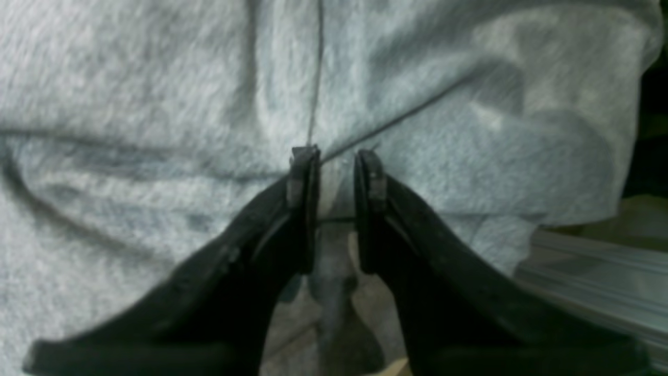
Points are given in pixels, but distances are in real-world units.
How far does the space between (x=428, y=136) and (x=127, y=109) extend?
11.4 cm

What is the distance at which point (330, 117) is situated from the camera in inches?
4.37

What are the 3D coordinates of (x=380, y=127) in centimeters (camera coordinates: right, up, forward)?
(1.7, 2.6, 11.8)

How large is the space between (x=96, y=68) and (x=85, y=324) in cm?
8.5

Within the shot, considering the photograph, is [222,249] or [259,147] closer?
[222,249]

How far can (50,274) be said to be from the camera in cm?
9.3

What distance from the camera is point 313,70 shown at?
10.9 cm

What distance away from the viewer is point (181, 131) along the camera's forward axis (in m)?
0.098

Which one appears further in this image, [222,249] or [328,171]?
[328,171]

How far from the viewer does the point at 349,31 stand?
112 mm

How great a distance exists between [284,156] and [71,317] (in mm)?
91

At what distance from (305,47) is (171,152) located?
6.2cm

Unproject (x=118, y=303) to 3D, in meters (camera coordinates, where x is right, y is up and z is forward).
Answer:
(-0.077, -0.039, 0.097)

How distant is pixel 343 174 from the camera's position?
113 millimetres

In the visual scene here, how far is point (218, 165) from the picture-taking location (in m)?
0.104

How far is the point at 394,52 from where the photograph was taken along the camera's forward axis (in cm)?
11.6

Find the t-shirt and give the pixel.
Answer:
(157, 104)

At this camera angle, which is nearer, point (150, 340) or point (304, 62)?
point (150, 340)
